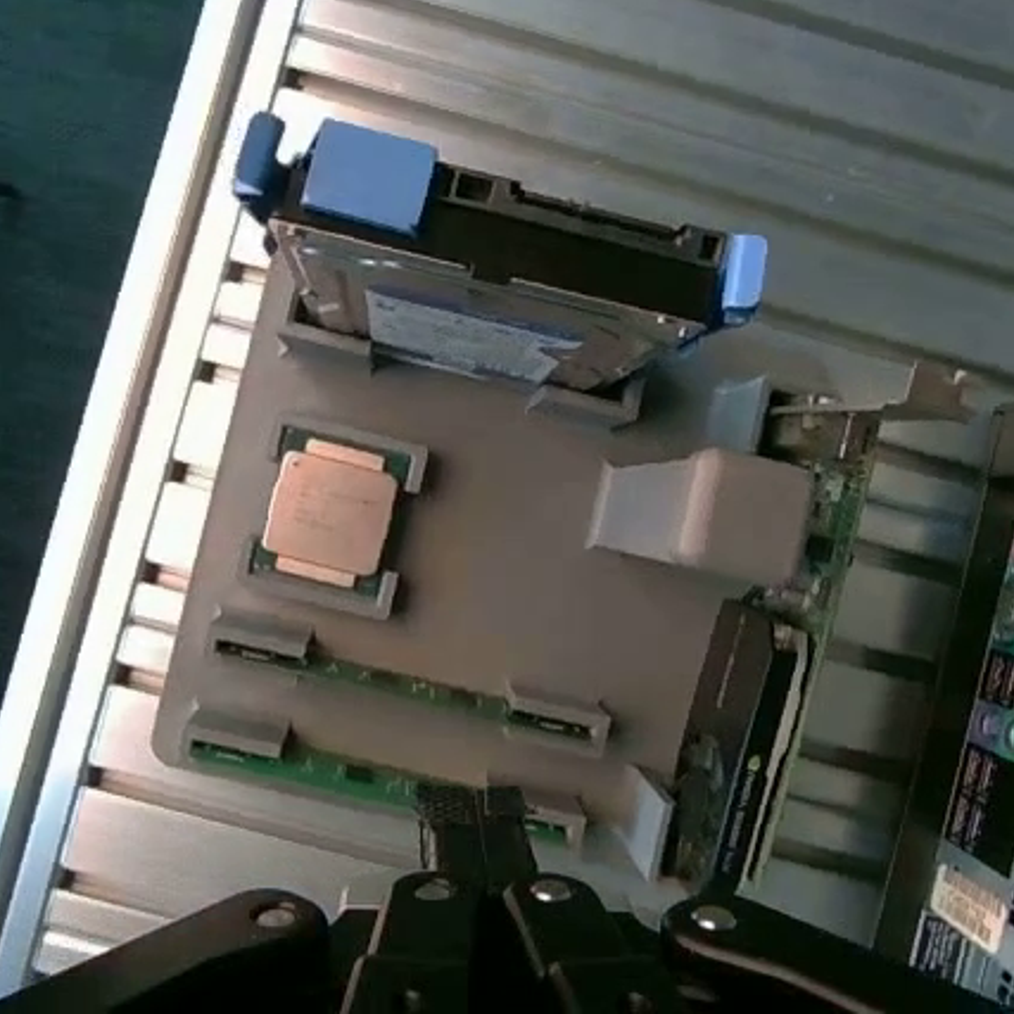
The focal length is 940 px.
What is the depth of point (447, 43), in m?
0.37
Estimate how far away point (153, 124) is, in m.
1.23
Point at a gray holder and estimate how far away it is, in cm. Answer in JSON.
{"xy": [504, 587], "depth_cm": 35.2}
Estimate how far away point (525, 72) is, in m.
0.37
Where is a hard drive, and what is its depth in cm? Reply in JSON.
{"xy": [504, 281], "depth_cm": 20.8}
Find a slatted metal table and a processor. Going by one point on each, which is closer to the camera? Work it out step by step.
Slatted metal table: pixel (739, 39), depth ≈ 37.4 cm
Processor: pixel (331, 511), depth ≈ 33.8 cm
Comparison: 33.8 < 37.4
Answer: processor
